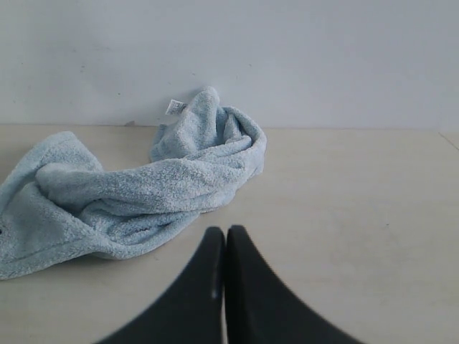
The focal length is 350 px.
Which side of the fingers is the towel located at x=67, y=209 on, and how far over? 17.0 cm to the left.
What forward distance along the gripper's pointing direction separates the fingertips from the towel? 24.0 cm.
